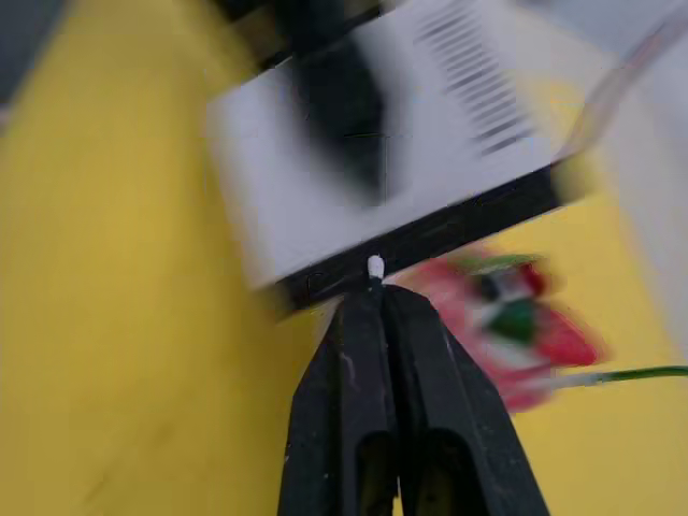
Q1. From this vantage point, how far off is the match seen at column 375, row 267?
A1. That's 10.2 centimetres.

Q2. The match seen at column 375, row 267 to the surface at column 358, row 388, how far?
A2. Estimated: 4.3 centimetres.

Q3. In this picture, how far from the camera is the surface at column 391, row 382?
A3. The depth is 7.0 centimetres.

Q4. Report the depth value at the surface at column 439, row 98.
A4. The depth is 12.3 centimetres.

Q5. Could you work out the distance between the surface at column 420, row 240 and the surface at column 514, row 467?
A5. Just about 6.8 centimetres.

Q6. Give me the range from the camera to the surface at column 514, row 467.
A6. The depth is 5.7 centimetres.

Q7. Check: the surface at column 468, row 140 nearer than 30 centimetres to camera? (yes/no)
A7. Yes.

Q8. In this picture, how far from the camera is the surface at column 420, row 240?
A8. About 11.7 centimetres.

